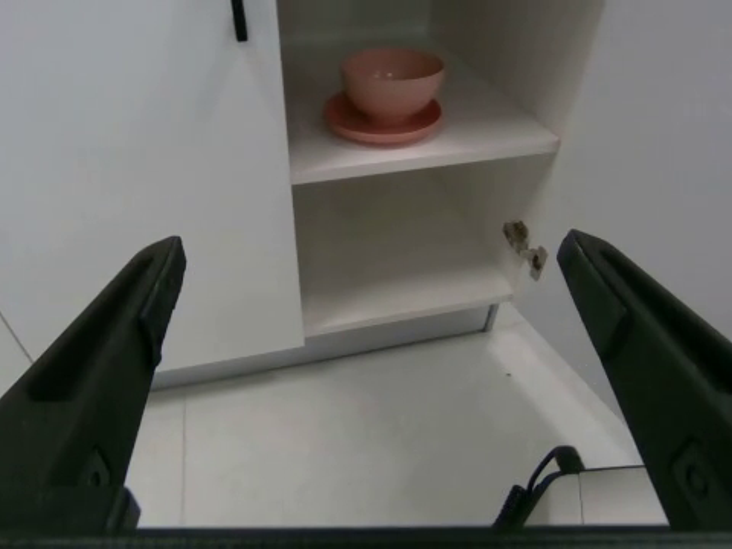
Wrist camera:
The camera depth at point (485, 505) is seventy centimetres.
Point (366, 156) and point (479, 112) differ in depth, and the closer of them is point (366, 156).
Measured from the camera, point (461, 142) is sixty-seven centimetres away.
Along the camera's viewing axis, point (147, 450) is seventy-three centimetres out.
Point (293, 72) lies at roughly eighty-three centimetres from the camera.
The z-distance from the camera to point (226, 186) is fifty-seven centimetres.
